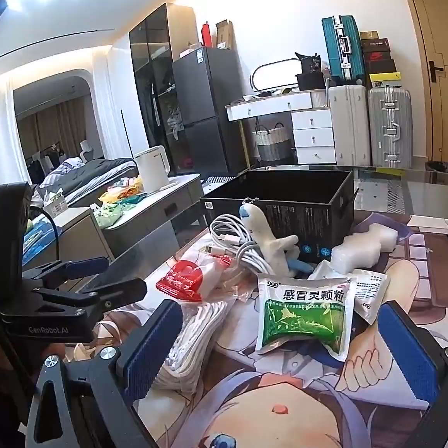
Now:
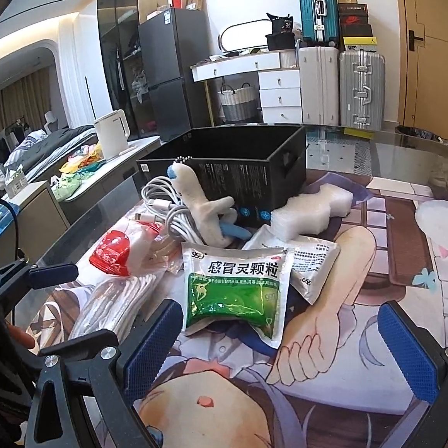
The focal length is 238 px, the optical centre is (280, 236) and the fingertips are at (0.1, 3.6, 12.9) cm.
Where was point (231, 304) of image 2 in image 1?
[305, 325]
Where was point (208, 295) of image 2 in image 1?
[284, 319]
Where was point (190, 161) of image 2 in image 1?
[258, 202]
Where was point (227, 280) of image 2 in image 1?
[301, 305]
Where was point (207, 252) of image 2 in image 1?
[281, 282]
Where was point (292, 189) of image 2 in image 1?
[345, 228]
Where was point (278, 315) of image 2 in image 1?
[344, 334]
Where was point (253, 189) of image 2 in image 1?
[316, 229]
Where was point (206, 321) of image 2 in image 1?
[280, 341]
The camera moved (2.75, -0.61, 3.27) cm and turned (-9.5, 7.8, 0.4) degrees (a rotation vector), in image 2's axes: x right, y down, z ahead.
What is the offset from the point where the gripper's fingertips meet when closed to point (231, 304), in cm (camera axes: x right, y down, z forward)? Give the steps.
In image 1: (305, 325)
Lens distortion: too large to triangulate
Estimated depth: about 14.8 cm
Right of the camera: about -3.2 cm
Down from the camera: about 4.4 cm
Offset = (right, down, depth) - fingertips = (-3.2, 4.4, 14.8) - (0.1, 3.6, 12.9) = (-3.3, 0.8, 1.9) cm
Between the fingers? no
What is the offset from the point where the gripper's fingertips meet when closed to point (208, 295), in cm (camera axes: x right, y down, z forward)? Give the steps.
In image 1: (284, 319)
Lens distortion: too large to triangulate
Estimated depth: about 15.1 cm
Right of the camera: about -4.8 cm
Down from the camera: about 4.0 cm
Offset = (right, down, depth) - fingertips = (-4.8, 4.0, 15.1) - (0.1, 3.6, 12.9) = (-4.9, 0.4, 2.2) cm
Between the fingers? no
